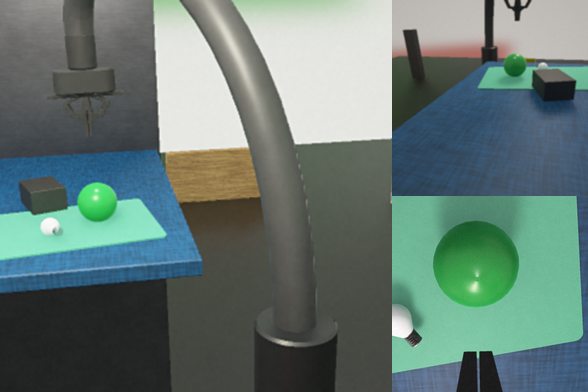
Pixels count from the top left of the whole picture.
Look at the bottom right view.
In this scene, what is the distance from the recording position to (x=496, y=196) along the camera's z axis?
236 millimetres

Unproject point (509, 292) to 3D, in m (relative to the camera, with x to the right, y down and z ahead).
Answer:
(0.019, -0.001, 0.272)

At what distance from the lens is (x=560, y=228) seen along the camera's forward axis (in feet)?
0.825

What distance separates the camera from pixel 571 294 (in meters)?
0.278

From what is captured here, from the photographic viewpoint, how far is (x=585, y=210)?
9.85 inches

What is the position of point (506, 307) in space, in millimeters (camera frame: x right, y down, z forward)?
(16, 14, 278)

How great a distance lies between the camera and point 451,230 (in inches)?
8.08

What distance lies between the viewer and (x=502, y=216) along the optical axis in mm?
243

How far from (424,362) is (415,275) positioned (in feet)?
0.332

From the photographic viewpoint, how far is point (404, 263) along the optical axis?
0.251 metres

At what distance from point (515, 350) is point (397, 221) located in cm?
17.7

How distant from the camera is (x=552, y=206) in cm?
24.3
